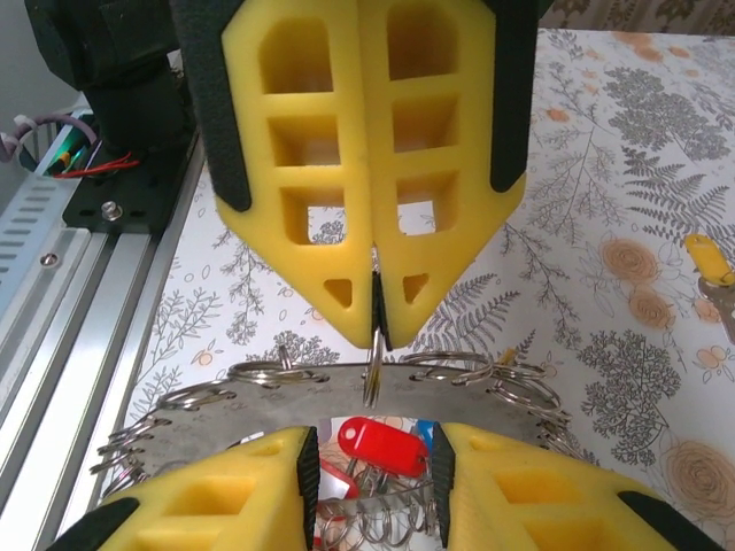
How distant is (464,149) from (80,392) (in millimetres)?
262

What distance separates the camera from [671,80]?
1.544ft

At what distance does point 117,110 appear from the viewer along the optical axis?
12.24 inches

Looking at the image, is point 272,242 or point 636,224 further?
point 636,224

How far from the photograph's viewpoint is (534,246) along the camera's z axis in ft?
1.061

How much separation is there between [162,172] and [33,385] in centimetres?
16.9

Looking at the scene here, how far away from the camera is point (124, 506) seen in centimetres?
6.2

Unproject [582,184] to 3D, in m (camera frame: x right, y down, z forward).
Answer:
(0.174, -0.075, 0.366)

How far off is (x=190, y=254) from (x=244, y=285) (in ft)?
0.157

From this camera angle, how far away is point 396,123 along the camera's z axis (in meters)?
0.074

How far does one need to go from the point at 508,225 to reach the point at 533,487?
0.283m

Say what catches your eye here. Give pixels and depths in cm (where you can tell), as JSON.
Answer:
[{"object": "keyring", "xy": [186, 400]}, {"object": "yellow-headed key", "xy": [709, 258], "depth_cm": 31.8}, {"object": "red-headed key", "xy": [385, 442], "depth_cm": 22.4}]

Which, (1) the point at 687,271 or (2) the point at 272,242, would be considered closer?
(2) the point at 272,242

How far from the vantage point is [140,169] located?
0.340 meters

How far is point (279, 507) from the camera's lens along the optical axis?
0.200 feet

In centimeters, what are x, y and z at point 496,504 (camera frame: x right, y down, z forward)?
(1.7, 3.1, 6.1)

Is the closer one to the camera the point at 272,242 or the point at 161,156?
the point at 272,242

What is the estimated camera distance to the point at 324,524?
0.213 m
